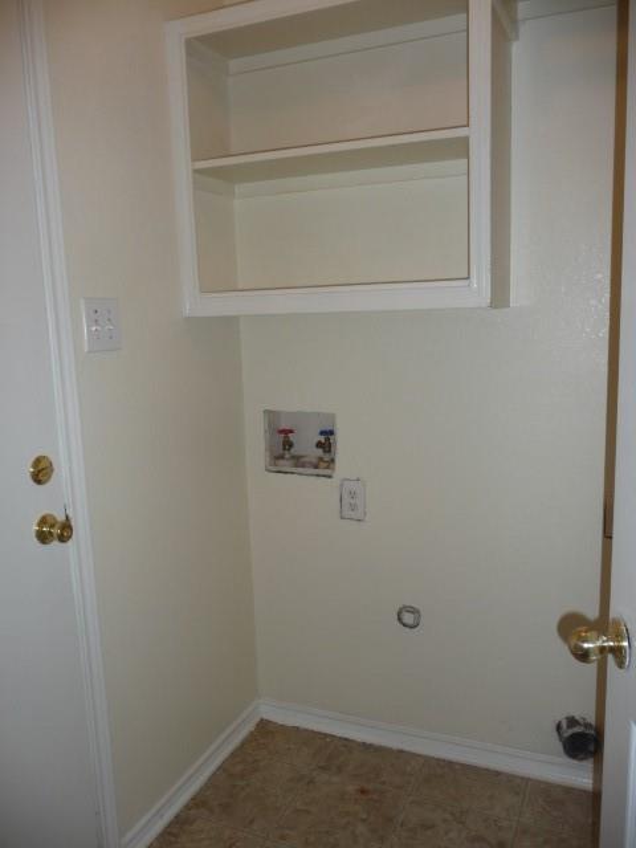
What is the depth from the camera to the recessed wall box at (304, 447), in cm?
213.3
